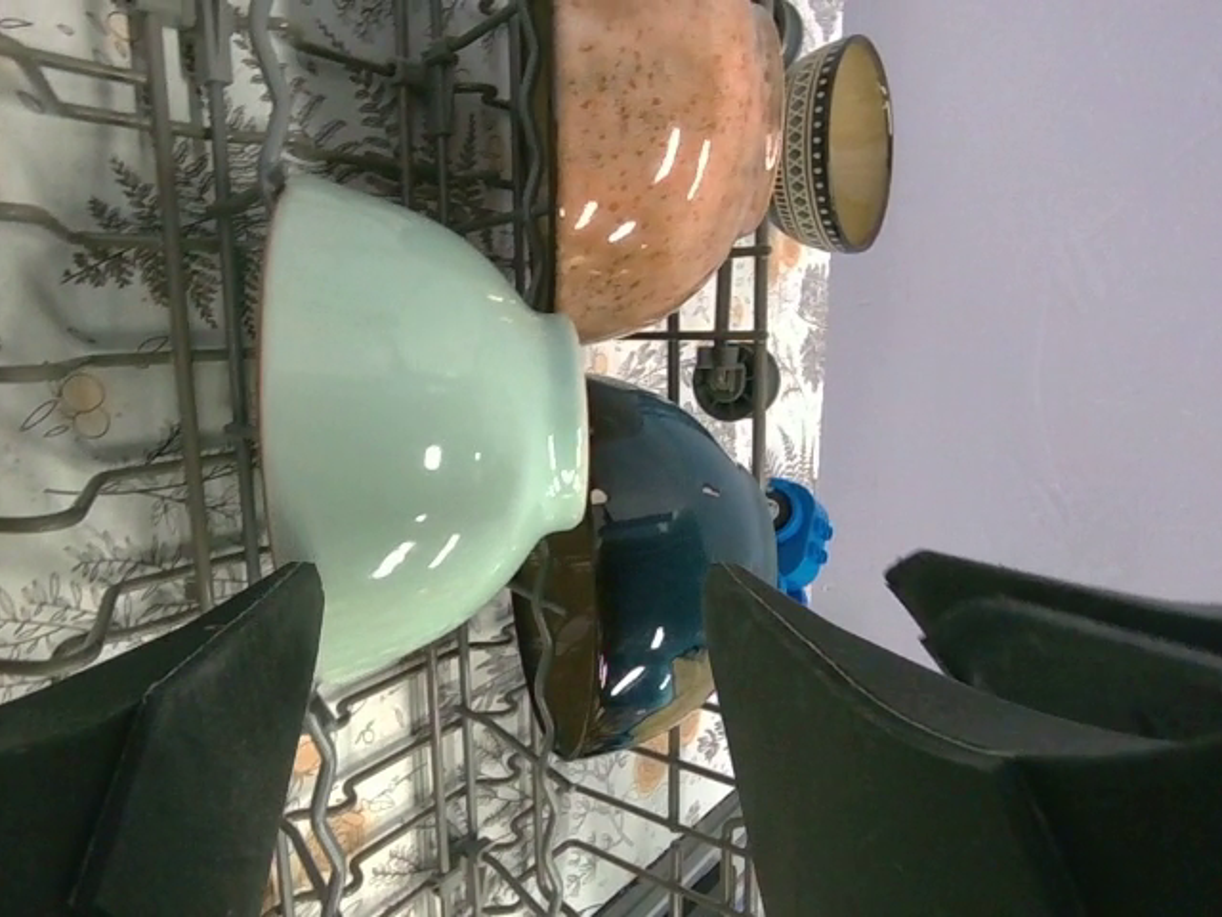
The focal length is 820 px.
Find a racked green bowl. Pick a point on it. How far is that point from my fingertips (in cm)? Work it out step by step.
Where the fingertips would meet: pixel (514, 571), depth ≈ 14.9 cm
Racked green bowl: pixel (421, 421), depth ≈ 15.8 cm
Forward = object depth − fingertip depth = 15.8 − 14.9 = 0.9 cm
Right of the fingertips ≈ -1.8 cm
Down from the fingertips ≈ -2.8 cm
Straight-line distance = √(forward² + right² + down²) = √(0.9² + (-1.8)² + (-2.8)²) = 3.4 cm
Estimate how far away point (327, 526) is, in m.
0.151
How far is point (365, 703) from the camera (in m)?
0.282
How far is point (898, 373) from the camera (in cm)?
64.0
